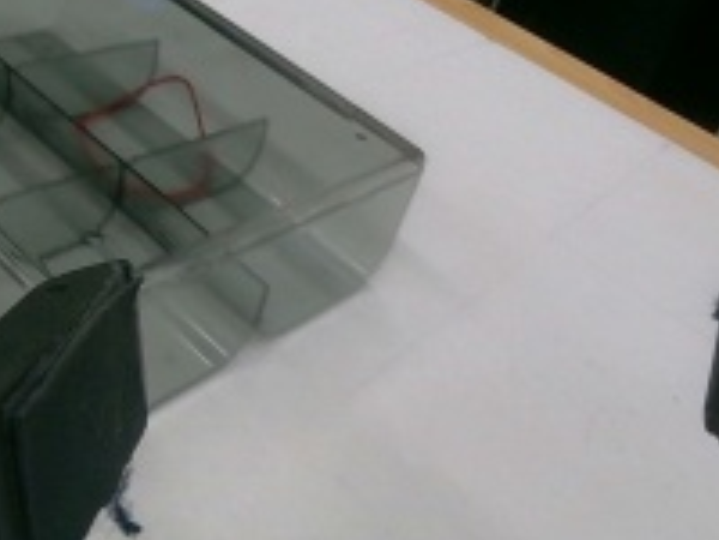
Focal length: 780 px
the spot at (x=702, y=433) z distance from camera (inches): 9.7
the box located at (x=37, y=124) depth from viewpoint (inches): 9.8
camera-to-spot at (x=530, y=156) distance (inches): 14.2
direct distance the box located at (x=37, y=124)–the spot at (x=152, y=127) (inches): 2.0
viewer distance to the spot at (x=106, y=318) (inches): 3.4
